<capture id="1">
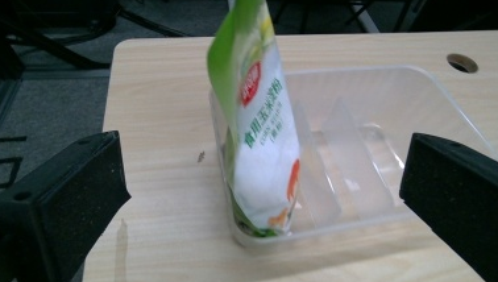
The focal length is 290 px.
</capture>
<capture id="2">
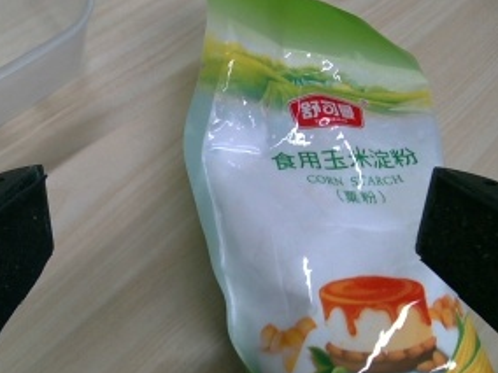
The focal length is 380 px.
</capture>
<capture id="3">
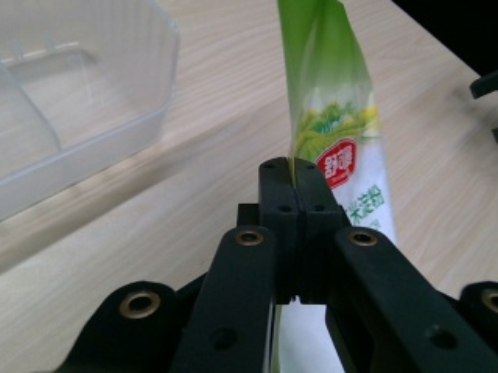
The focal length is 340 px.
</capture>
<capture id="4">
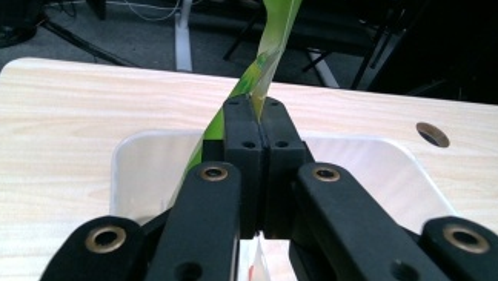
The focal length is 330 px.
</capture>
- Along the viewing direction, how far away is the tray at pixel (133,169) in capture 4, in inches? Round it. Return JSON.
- {"value_in": 9}
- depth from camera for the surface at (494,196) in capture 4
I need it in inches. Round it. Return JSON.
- {"value_in": 17}
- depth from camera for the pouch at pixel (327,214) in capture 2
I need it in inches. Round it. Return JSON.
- {"value_in": 6}
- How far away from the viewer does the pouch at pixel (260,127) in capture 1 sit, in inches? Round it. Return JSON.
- {"value_in": 7}
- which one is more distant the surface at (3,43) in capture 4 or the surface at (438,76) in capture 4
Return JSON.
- {"value": "surface at (438,76) in capture 4"}
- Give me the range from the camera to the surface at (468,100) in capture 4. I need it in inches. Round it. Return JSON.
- {"value_in": 55}
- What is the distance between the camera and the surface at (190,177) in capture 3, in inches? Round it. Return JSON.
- {"value_in": 11}
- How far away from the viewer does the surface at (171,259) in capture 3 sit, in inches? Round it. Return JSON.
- {"value_in": 9}
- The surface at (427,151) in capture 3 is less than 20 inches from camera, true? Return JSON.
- {"value": true}
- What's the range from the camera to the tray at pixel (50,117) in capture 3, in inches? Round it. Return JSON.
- {"value_in": 11}
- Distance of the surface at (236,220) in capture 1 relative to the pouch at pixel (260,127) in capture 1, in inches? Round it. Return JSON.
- {"value_in": 3}
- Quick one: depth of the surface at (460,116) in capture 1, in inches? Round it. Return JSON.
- {"value_in": 11}
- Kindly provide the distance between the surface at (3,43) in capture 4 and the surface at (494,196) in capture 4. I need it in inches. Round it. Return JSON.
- {"value_in": 61}
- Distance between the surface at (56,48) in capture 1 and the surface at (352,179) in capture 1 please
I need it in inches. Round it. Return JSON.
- {"value_in": 51}
